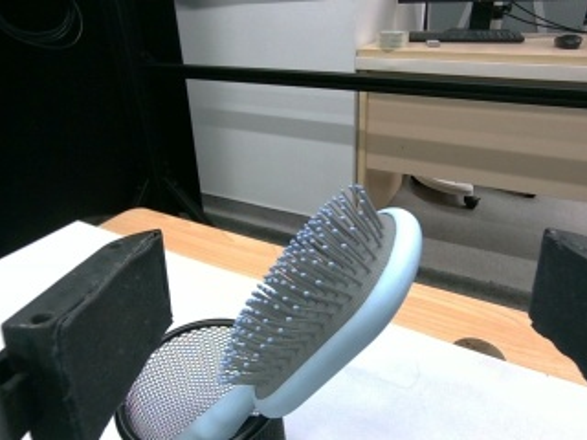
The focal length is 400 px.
Measured in 3D, the distance from pixel (439, 237) to pixel (527, 319) is 4 feet.
Of pixel (439, 237) and pixel (90, 413), the one nearer the lens is pixel (90, 413).
The camera sees pixel (527, 308) at a depth of 4 feet.
The distance from the camera to pixel (184, 28) is 5 feet.
